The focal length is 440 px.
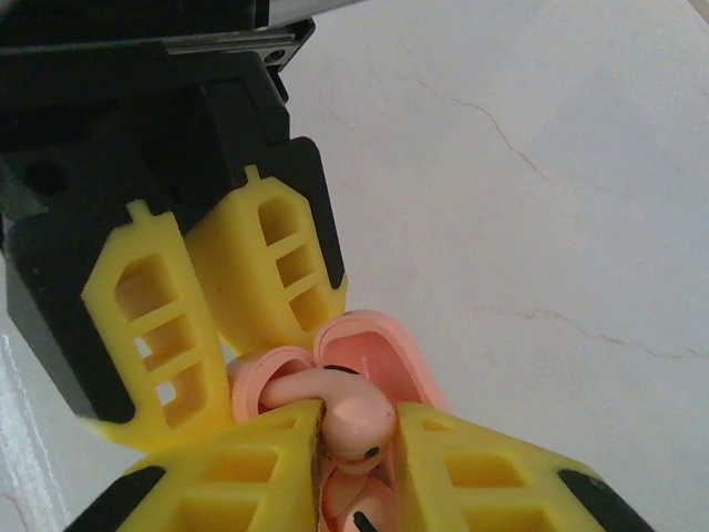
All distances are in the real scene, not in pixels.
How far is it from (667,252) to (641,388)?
10.8cm

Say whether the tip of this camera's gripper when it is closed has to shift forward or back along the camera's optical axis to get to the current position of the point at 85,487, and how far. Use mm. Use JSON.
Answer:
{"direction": "forward", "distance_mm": 104}

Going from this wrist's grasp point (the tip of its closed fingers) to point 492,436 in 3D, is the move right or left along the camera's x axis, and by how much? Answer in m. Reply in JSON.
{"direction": "right", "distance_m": 0.022}

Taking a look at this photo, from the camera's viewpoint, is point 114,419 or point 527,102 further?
point 527,102

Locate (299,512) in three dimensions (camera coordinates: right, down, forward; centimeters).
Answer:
(-0.8, 3.6, 6.2)

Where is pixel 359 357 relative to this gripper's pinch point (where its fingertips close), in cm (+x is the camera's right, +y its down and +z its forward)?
(0.0, -1.3, 0.4)

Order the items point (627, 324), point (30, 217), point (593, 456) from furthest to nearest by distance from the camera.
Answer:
point (627, 324), point (593, 456), point (30, 217)

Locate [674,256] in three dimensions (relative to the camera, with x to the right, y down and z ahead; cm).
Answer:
(23.5, -0.7, 31.5)

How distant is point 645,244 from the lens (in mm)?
313

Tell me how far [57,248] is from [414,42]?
12.97 inches

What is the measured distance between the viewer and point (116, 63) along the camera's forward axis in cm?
7.6

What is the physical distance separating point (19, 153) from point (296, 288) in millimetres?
59

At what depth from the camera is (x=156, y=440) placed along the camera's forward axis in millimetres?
82

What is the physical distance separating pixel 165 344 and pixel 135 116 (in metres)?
0.04

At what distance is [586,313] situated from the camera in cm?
28.3

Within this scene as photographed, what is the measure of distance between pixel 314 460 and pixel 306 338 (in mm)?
35

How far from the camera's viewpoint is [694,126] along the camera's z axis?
36.7cm

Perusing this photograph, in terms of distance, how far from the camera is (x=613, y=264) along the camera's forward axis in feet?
0.99

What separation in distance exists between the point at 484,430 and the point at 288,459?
0.03 m

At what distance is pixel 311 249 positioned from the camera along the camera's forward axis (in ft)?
0.35

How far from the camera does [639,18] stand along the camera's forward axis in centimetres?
40.3

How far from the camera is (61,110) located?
7.2cm

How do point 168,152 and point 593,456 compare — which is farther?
point 593,456

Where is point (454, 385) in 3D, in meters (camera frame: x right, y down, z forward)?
(0.059, 0.068, 0.249)

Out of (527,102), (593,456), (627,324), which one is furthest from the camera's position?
(527,102)

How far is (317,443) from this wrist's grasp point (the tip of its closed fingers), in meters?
0.01

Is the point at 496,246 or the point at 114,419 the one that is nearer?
the point at 114,419
